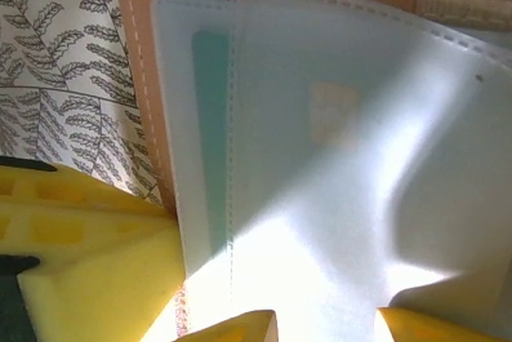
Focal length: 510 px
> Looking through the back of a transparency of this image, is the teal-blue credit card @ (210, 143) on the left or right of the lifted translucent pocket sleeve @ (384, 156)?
right
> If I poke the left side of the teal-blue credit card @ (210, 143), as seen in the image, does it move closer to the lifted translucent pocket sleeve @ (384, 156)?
yes
